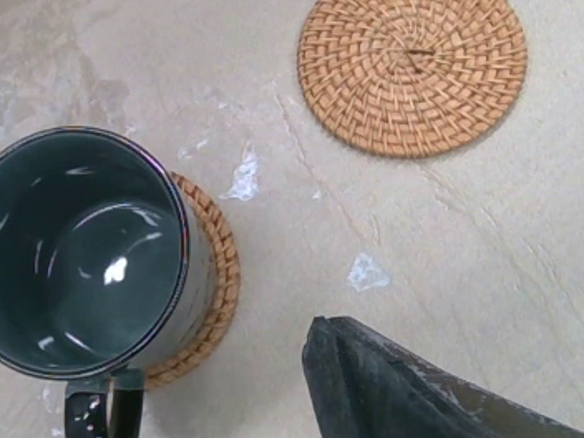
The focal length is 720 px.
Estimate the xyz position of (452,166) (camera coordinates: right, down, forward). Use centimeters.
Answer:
(6.8, -2.3, 33.5)

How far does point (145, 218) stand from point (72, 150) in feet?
0.235

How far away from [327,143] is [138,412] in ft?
0.490

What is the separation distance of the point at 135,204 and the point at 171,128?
49 mm

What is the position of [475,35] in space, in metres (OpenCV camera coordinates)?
(0.080, -0.083, 0.344)

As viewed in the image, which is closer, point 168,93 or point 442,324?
point 442,324

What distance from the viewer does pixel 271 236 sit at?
0.332 m

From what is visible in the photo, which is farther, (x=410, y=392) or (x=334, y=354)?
(x=334, y=354)

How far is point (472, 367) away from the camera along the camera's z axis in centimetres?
31.6

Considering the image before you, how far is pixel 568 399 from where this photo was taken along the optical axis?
312mm

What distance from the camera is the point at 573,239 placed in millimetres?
326

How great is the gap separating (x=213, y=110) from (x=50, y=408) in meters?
0.163

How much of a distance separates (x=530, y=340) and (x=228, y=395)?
127 mm

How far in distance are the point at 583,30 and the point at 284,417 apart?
0.706ft

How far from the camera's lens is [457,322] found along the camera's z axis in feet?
1.051

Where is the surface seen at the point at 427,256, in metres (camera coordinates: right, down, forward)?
(0.056, 0.016, 0.327)

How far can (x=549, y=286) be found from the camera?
0.322 m

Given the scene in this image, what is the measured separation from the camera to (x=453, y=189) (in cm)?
33.3

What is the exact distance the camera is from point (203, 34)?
1.171ft

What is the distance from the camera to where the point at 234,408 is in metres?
0.316

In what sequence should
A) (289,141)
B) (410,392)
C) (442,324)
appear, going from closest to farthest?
(410,392) < (442,324) < (289,141)

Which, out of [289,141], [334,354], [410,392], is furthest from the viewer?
[289,141]

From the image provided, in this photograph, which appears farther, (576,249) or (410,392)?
(576,249)
